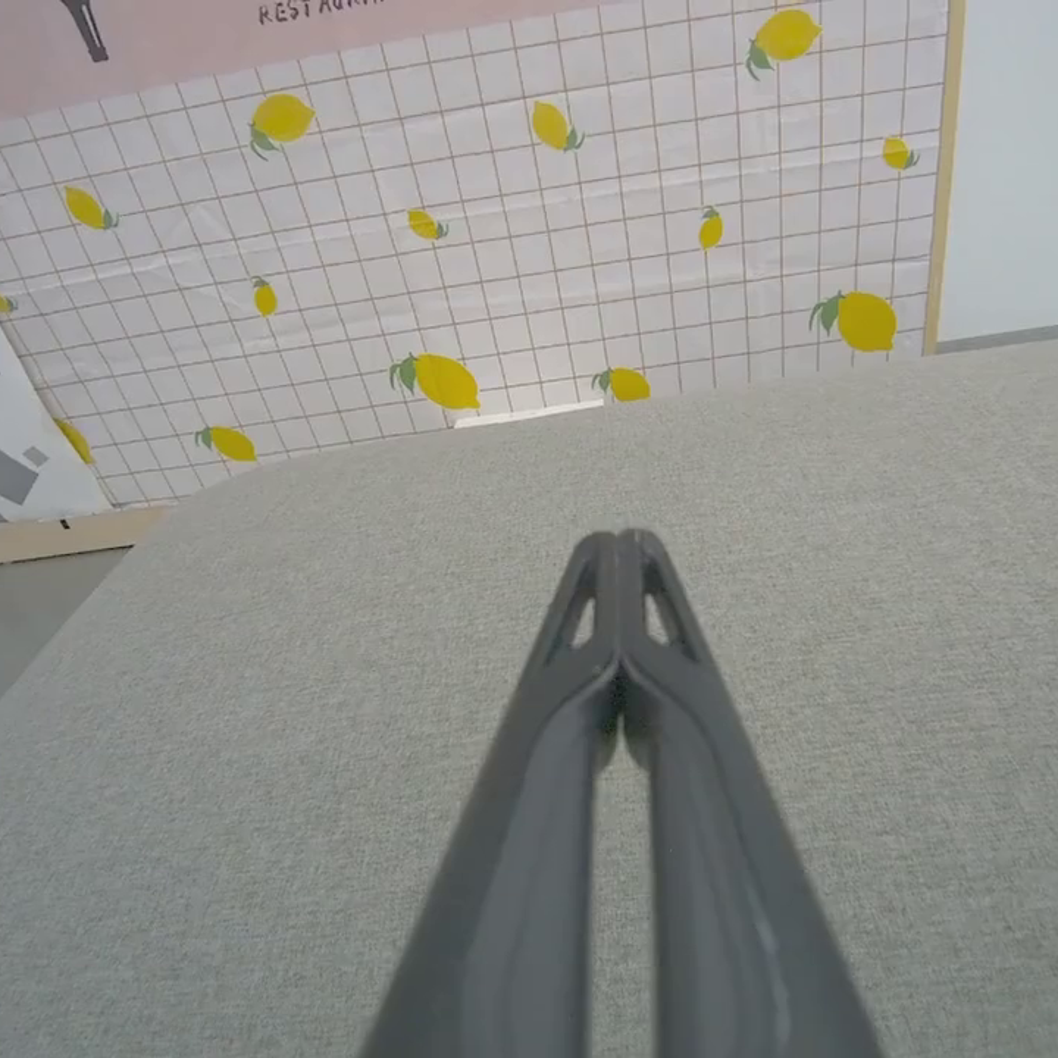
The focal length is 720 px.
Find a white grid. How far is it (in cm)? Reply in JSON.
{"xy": [569, 288], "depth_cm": 95.6}
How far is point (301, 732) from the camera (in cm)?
29.1
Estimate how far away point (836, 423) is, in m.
0.425
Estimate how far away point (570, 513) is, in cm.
38.4
